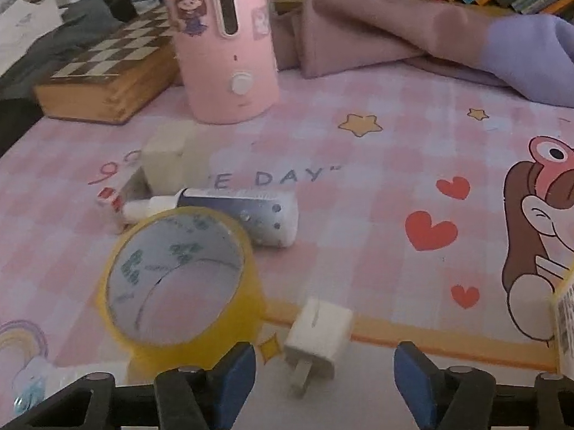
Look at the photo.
Q1. Which side should I shove the cream cube at <168, 154> from, right or left, so it slides out of the frame across the more distant side edge?
A1. left

Q2. To keep a tool well away from the small white charger at <316, 338>, on which side of the pink humidifier at <219, 26> should it wait, right or left in the image?
A2. left

Q3. To help a person at the camera spot the small white charger at <316, 338>, should I tell them it's right or left of the pink humidifier at <219, 26>?
A3. right

Q4. Which side of the cream cube at <168, 154> do I nudge, right or left, so it ends up farther from the middle of the image?
A4. right

Q5. Would it be a mistake to say the small white charger at <316, 338> is bigger than the pink humidifier at <219, 26>?
A5. yes

